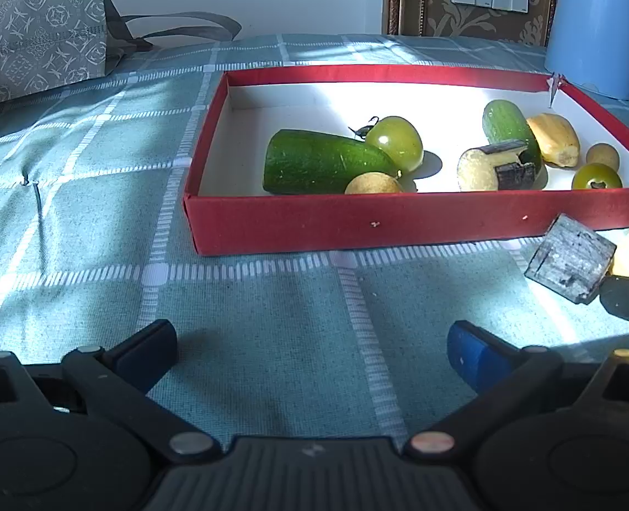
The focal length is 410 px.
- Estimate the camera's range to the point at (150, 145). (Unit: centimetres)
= 27.9
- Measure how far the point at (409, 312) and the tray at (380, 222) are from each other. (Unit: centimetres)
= 4.2
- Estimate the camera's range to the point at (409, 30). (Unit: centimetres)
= 63.2
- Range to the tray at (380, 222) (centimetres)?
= 18.2
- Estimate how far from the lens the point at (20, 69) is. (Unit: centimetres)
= 36.1
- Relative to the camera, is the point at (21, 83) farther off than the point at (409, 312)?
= yes
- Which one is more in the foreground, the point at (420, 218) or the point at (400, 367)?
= point at (400, 367)
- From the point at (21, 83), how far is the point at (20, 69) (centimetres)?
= 1.9
